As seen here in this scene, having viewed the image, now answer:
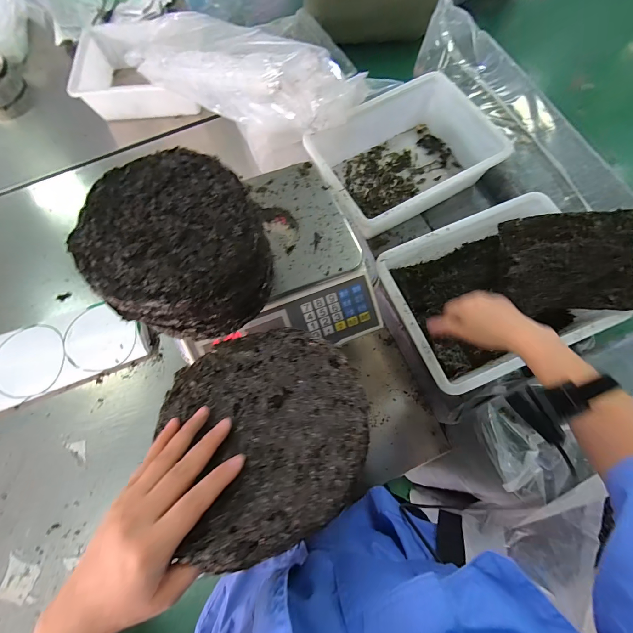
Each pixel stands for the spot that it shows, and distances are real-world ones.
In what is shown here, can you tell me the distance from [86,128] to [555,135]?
150.9cm

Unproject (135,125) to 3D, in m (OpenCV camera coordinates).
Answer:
(-0.581, -0.611, 1.013)

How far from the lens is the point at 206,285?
1.096 ft

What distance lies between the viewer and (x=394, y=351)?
29.03 inches

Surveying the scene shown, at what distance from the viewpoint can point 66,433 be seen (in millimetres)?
688

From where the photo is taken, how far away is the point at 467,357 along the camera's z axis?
0.578m

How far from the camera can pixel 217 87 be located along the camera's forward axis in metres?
0.691

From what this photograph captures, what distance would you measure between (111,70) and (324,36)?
772 millimetres

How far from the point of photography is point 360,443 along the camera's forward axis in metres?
0.232

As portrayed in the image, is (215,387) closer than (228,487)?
No

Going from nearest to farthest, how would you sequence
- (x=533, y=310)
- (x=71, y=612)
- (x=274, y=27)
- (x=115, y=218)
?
(x=71, y=612) → (x=115, y=218) → (x=533, y=310) → (x=274, y=27)

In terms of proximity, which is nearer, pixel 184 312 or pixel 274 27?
pixel 184 312

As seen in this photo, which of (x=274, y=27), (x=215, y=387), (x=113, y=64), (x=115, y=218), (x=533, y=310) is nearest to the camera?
(x=215, y=387)

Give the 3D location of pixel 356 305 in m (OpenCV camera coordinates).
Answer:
(0.067, -0.019, 0.534)

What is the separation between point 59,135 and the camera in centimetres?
114.1

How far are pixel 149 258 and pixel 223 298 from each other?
89 mm

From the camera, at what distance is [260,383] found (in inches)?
11.83

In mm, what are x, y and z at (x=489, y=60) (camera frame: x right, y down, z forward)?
(428, -632, 781)

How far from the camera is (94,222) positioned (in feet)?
1.171

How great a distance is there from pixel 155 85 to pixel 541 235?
1038 mm

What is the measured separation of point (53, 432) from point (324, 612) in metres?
0.737

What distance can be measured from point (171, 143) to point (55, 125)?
556mm

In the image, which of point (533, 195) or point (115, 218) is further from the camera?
point (533, 195)
